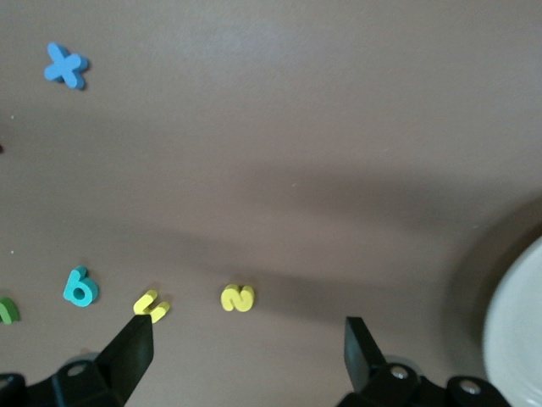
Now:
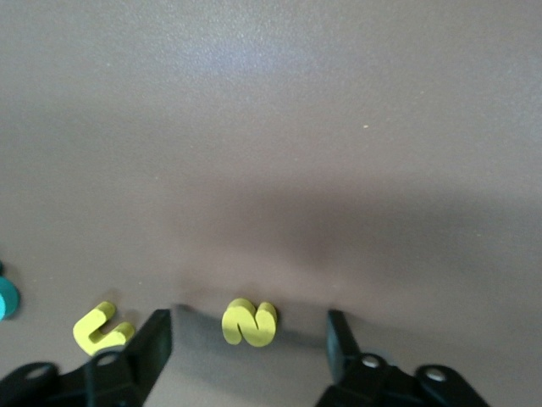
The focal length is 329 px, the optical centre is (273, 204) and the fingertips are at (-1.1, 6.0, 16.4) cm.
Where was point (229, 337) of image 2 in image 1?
[226, 307]
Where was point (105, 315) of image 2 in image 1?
[152, 297]
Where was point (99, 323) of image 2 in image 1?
[149, 302]
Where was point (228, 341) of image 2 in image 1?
[226, 309]
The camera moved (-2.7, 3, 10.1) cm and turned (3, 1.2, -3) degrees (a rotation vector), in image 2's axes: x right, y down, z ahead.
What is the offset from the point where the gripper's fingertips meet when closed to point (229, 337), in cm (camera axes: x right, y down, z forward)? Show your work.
Match in image 1: (226, 307)
Lens distortion: small
With the camera's turn undone = (226, 307) rotated by (-3, -1.2, 3) degrees = (212, 324)
Parallax in x = 212 − 229 = -17 px
Pixels from centre = 212 − 273 = -61 px
Depth = (focal length × move right − pixels from centre × move ahead) ÷ parallax = (329 × (-2.7) − (-61) × 10.1) ÷ (-17) = (-888.3 − (-616.1)) ÷ (-17) = -272.2 ÷ (-17) = 16.0 cm
Right of the camera = (x − centre x) × depth ÷ focal length = (229 − 273) × 16.0 ÷ 329 = -2.1 cm
Down from the camera = (y − centre y) × depth ÷ focal length = (337 − 204) × 16.0 ÷ 329 = 6.5 cm
Offset = (right, down, depth) − fingertips = (-2.1, 6.5, 16.0) − (-1.1, 6.0, 16.4) = (-1.0, 0.5, -0.4) cm
Is that point where the fingertips would close? yes
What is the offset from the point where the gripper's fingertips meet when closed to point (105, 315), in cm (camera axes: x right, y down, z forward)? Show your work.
Match in image 1: (152, 297)
Lens distortion: small
With the camera's turn undone = (152, 297) rotated by (-3, -1.2, 3) degrees = (137, 310)
Parallax in x = 137 − 105 = 32 px
Pixels from centre = 137 − 273 = -136 px
Depth = (focal length × move right − pixels from centre × move ahead) ÷ parallax = (329 × (-2.7) − (-136) × 10.1) ÷ 32 = (-888.3 − (-1373.6)) ÷ 32 = 485.3 ÷ 32 = 15.2 cm
Right of the camera = (x − centre x) × depth ÷ focal length = (105 − 273) × 15.2 ÷ 329 = -7.8 cm
Down from the camera = (y − centre y) × depth ÷ focal length = (315 − 204) × 15.2 ÷ 329 = 5.1 cm
Offset = (right, down, depth) − fingertips = (-7.8, 5.1, 15.2) − (-1.1, 6.0, 16.4) = (-6.7, -0.9, -1.2) cm
Is that point where the fingertips would close? no
